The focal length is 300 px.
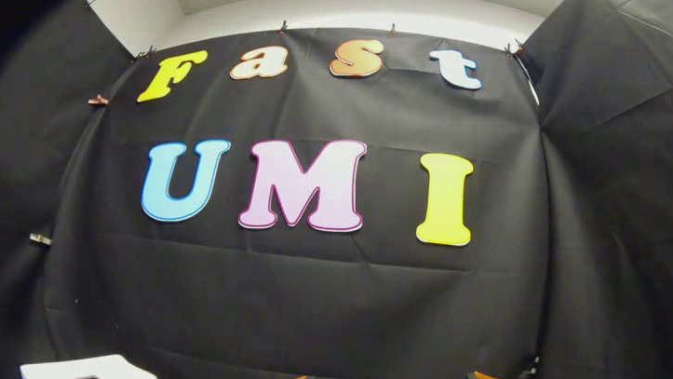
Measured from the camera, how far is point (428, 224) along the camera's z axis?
2.648ft

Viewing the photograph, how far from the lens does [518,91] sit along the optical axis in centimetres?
106.2

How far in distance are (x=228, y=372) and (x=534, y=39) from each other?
73.87 inches

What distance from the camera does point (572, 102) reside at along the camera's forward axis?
0.758 meters

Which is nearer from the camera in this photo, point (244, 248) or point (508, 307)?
point (508, 307)

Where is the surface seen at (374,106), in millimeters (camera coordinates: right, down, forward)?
(122, -343, 1053)

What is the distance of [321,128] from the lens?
3.340ft

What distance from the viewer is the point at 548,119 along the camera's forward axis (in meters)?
0.889

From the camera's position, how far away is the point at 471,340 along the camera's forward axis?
2.094ft

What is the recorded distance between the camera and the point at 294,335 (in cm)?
70.1

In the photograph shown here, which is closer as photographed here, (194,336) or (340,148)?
(194,336)

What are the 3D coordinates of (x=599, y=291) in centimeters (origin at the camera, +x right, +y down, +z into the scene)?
(62.0, 24.5, 48.6)

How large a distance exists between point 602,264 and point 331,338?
728 millimetres

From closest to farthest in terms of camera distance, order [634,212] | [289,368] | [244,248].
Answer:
[634,212] → [289,368] → [244,248]

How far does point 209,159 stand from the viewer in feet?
3.290

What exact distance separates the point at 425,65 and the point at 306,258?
0.998 meters

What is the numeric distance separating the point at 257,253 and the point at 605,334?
3.067ft

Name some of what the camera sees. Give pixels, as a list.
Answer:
- white wall (349, 7)
